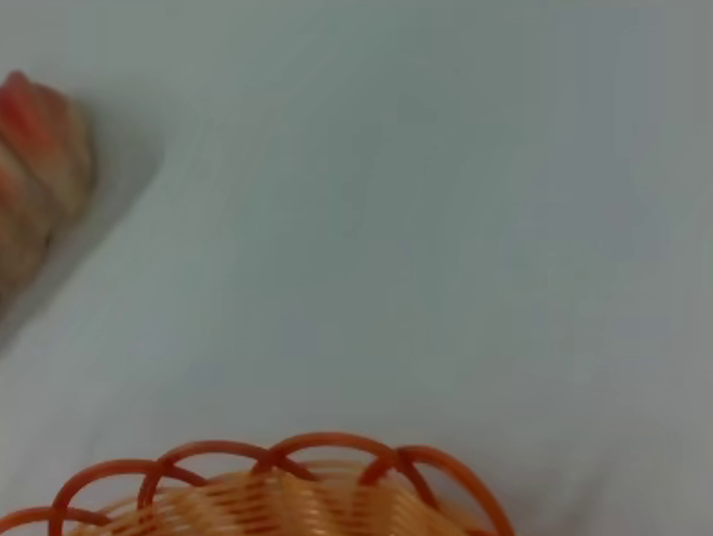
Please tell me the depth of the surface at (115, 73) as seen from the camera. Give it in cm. About 40.8 cm.
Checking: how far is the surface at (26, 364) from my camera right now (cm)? About 37.1 cm.
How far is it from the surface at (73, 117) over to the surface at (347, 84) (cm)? About 9.7 cm.
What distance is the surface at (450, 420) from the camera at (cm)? About 30.5 cm.
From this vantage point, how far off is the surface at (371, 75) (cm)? About 36.0 cm.
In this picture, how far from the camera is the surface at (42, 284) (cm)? About 38.0 cm.
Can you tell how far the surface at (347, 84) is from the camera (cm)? About 36.3 cm.
